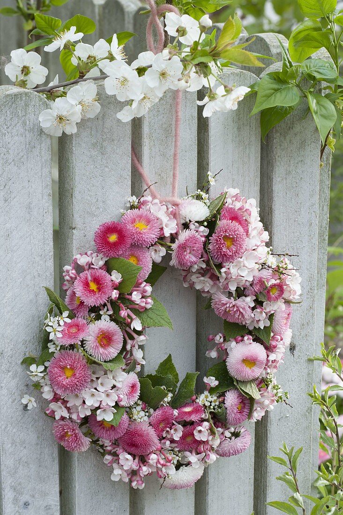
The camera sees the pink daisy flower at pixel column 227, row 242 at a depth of 838mm.
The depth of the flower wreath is 818mm.
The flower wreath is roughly 274mm across.
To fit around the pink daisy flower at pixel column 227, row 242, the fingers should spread 45mm.
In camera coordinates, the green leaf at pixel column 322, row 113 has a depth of 863mm.
